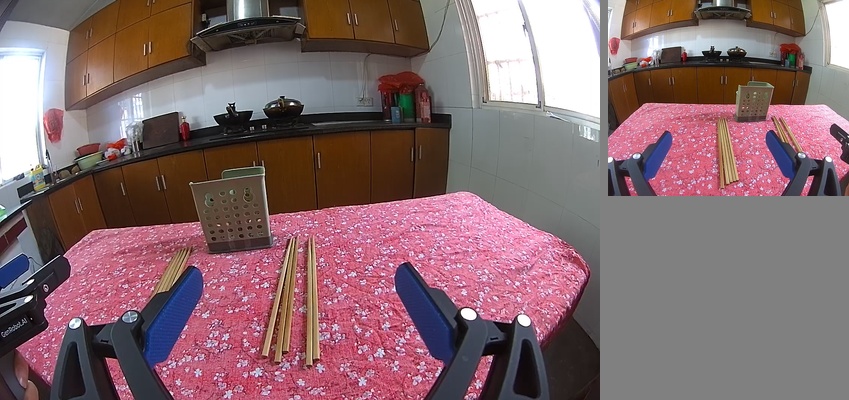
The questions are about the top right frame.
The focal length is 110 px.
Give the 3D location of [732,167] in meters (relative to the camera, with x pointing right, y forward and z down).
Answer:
(0.011, 0.220, 0.155)

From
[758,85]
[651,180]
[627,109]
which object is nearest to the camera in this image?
[651,180]

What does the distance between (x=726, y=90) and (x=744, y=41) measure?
1.017 meters

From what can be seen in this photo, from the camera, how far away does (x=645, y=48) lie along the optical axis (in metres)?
1.687

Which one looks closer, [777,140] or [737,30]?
[777,140]

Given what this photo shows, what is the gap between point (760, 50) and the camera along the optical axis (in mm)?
1925

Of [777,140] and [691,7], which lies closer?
[777,140]

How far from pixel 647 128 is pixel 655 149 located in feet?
1.093

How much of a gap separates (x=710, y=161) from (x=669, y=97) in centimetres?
153.4

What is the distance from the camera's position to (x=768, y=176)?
198mm

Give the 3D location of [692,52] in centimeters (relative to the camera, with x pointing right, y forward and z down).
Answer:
(-63.3, 184.1, -81.0)

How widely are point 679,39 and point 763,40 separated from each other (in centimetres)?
155.5

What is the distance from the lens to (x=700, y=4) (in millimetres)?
1472

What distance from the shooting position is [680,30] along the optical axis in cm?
167.2

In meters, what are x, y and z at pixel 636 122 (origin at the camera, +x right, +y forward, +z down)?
(-0.359, 0.330, 0.096)

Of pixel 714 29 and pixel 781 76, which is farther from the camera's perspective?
pixel 714 29

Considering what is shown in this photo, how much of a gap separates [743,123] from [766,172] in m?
0.216

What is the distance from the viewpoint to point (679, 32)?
1683mm

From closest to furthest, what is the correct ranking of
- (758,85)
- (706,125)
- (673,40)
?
(706,125), (758,85), (673,40)

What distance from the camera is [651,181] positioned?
0.146m

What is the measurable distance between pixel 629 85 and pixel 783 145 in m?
1.968

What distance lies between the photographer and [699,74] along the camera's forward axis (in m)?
1.451

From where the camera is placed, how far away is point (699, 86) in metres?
1.510
